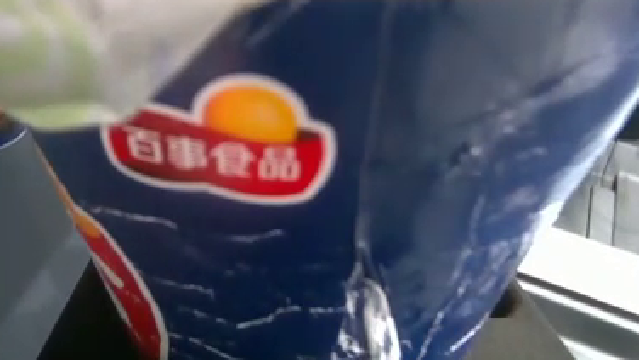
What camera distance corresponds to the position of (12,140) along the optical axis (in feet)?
1.011

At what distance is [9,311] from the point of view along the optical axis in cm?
25.6

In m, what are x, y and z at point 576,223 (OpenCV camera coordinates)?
(0.215, 0.037, 0.514)

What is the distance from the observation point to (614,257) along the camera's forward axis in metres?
0.482

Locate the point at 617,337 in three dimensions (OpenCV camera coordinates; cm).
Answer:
(21.6, 11.6, 45.0)

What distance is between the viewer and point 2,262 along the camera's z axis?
10.57 inches

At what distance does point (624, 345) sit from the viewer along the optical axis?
449mm

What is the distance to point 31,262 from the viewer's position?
0.891ft

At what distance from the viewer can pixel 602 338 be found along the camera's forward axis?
0.450m

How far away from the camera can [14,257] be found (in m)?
0.271

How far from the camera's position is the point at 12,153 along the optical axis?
0.999 ft

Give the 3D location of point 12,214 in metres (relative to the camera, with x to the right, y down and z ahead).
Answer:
(-0.166, 0.019, 0.284)
